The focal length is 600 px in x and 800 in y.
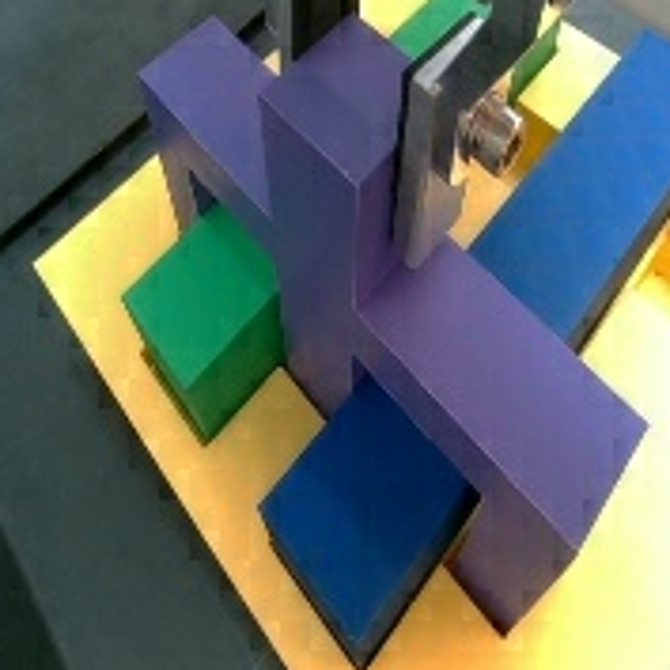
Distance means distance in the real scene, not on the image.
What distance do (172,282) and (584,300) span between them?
128 mm

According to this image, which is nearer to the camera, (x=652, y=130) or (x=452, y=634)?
(x=452, y=634)

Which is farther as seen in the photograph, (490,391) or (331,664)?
(331,664)

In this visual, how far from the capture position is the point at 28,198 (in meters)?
0.309

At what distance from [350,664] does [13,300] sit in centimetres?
22.6

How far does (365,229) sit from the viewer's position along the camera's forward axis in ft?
0.415

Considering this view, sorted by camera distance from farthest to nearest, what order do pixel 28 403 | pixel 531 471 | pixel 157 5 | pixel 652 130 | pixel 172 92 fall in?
pixel 157 5, pixel 28 403, pixel 652 130, pixel 172 92, pixel 531 471

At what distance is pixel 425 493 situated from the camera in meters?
0.160

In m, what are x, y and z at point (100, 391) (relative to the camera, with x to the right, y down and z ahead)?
(-0.107, 0.019, 0.271)

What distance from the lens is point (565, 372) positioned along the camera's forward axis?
13.7cm

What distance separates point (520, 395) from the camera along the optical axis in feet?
0.442

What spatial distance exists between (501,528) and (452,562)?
0.160 ft

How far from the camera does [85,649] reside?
0.227 m

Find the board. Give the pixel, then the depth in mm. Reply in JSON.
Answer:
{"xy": [104, 335], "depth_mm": 219}

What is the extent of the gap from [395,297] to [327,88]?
4.2cm

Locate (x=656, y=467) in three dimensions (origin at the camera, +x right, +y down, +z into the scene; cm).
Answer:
(9.9, 3.1, 18.5)

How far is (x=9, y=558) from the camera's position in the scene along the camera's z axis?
239 mm

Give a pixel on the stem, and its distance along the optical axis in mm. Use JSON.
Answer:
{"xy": [384, 92], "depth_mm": 125}

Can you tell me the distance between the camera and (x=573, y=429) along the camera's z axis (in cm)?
13.1
